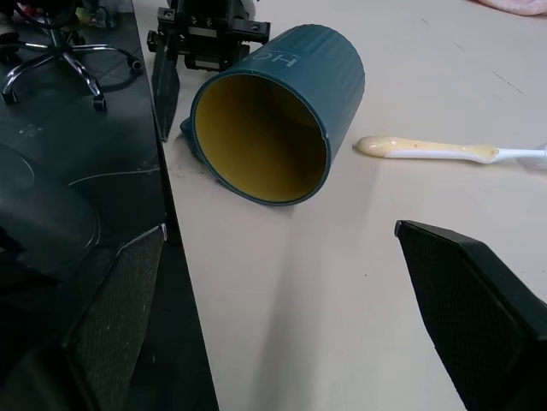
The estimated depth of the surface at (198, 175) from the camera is 22.3cm.
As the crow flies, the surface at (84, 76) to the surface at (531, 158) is 141.5cm.
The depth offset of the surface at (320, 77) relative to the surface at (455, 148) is -7.6cm.
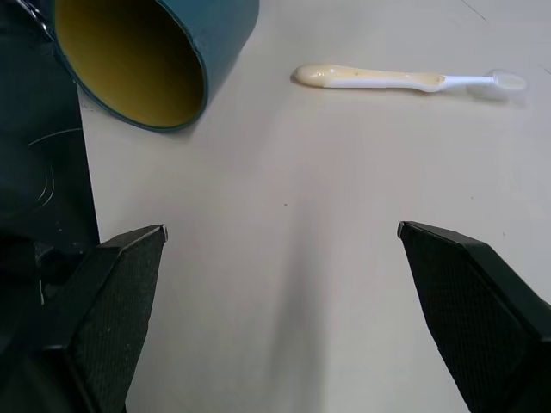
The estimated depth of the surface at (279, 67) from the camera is 25.7cm.
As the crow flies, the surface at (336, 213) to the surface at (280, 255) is 4.3cm.
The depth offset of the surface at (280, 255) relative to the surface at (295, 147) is -4.3cm.
